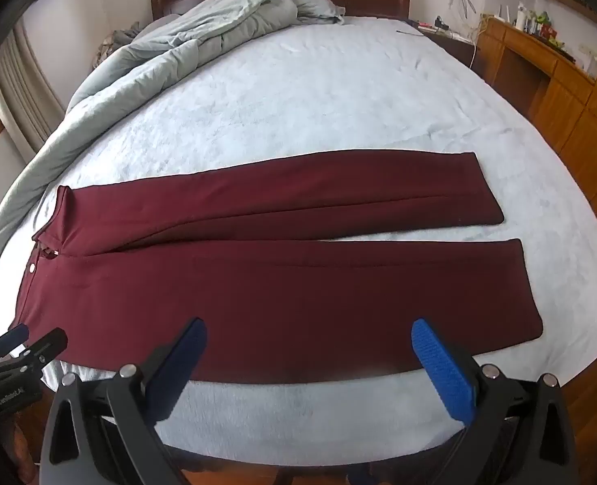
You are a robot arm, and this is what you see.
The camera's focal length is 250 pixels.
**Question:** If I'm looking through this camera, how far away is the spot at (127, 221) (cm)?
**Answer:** Roughly 34.6 cm.

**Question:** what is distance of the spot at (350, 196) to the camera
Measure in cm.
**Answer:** Roughly 31.1 cm.

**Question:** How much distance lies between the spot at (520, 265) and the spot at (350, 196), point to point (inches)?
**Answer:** Roughly 9.8 in.

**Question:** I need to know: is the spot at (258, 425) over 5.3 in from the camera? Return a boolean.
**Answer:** True

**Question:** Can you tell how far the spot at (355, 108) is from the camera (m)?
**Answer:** Roughly 0.447 m.

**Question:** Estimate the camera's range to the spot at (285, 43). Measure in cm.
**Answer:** Roughly 77.9 cm.

